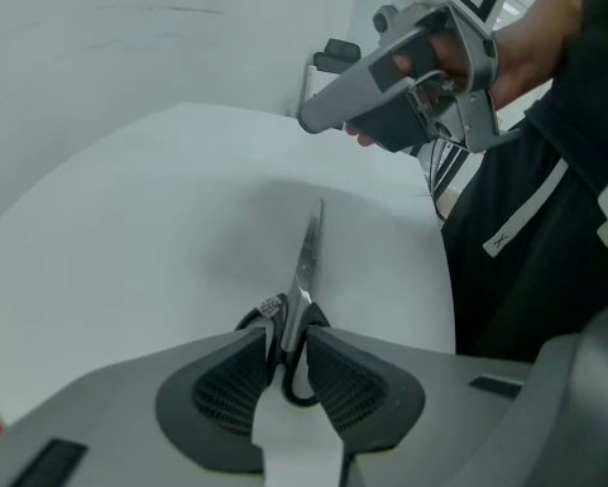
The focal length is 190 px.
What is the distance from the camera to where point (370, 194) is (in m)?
0.243

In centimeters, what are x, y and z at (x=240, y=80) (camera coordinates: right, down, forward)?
(-32.0, -87.6, 78.8)

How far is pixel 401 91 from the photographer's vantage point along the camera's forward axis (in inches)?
3.81

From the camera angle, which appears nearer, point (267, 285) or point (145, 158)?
point (267, 285)

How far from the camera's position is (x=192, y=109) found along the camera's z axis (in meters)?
0.355

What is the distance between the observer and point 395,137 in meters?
0.155

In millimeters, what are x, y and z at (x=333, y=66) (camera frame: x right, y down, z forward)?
(318, -1670, 1405)

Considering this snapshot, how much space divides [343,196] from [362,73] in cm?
14.2

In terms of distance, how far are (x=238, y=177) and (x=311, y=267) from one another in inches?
5.47

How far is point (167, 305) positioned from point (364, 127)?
21.1 centimetres

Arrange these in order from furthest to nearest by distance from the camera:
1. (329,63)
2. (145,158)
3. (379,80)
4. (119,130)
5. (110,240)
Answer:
(329,63)
(119,130)
(145,158)
(110,240)
(379,80)

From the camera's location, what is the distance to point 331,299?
0.469 feet

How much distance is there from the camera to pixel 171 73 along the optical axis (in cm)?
43.2

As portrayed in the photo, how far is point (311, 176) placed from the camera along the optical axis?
0.238 metres

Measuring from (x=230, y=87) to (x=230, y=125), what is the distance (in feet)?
2.466

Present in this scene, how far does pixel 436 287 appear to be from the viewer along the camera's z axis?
17.0 centimetres

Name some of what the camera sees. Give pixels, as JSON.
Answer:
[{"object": "scissors", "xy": [310, 254]}]

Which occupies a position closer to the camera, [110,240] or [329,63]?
[110,240]
